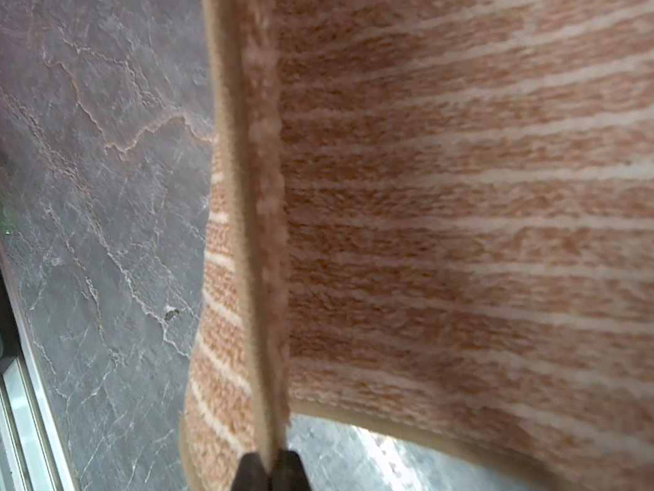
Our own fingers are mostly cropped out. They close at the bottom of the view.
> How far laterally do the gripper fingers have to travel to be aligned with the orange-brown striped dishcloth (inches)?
Estimate: 2.8 inches right.
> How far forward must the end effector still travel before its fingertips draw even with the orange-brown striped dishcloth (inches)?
2.4 inches more.
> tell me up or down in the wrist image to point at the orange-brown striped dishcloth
Should be up.
